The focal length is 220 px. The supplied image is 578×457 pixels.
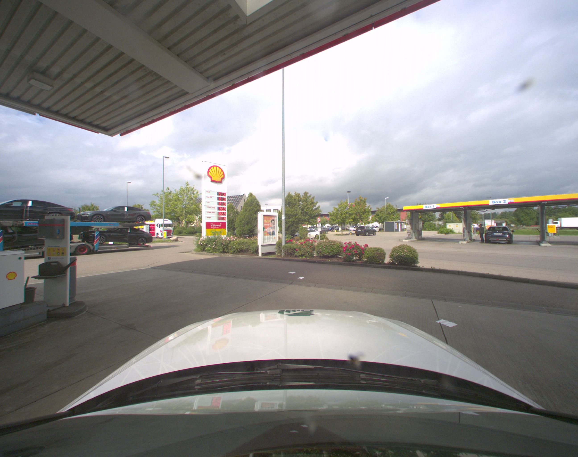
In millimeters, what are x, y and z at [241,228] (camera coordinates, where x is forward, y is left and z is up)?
(32873, 7778, -144)

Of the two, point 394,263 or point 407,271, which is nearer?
point 407,271

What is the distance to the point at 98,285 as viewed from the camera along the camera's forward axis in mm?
6470

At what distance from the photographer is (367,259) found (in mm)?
8879

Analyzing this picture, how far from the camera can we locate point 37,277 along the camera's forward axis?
3.92 m

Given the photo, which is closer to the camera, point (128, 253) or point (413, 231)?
point (128, 253)

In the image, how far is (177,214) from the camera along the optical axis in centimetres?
6460

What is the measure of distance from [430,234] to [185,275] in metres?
39.0

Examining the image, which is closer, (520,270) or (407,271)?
(407,271)

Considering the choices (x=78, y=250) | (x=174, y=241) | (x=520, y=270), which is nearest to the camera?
(x=520, y=270)

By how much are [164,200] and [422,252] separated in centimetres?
7551

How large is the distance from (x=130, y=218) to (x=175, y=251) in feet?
15.6

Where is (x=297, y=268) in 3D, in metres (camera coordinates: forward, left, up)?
(8.58, -0.19, -1.62)

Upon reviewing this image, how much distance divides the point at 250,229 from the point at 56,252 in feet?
92.6

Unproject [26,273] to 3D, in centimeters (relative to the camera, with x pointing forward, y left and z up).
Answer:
(350, 432, -74)

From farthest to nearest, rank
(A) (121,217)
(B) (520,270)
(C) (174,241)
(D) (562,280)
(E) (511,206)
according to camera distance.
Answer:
(C) (174,241) → (E) (511,206) → (A) (121,217) → (B) (520,270) → (D) (562,280)

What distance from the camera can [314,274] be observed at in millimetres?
7344

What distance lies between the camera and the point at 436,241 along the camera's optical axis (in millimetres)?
22021

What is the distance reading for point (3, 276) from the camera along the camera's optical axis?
321cm

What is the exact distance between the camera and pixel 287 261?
10.4 metres

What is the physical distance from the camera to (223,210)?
18.1m

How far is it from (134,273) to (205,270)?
104 inches

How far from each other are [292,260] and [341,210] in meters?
28.8
